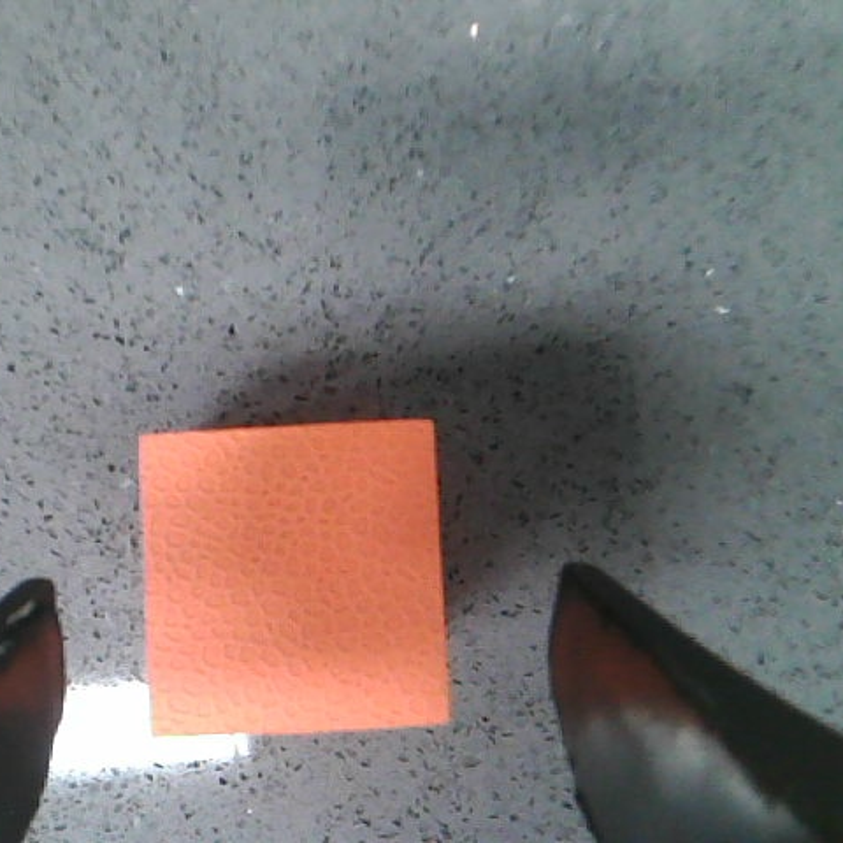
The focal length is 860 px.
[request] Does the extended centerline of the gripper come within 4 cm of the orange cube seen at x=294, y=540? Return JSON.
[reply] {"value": true}
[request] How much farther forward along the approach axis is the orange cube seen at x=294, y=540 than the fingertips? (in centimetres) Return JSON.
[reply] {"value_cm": 5.3}
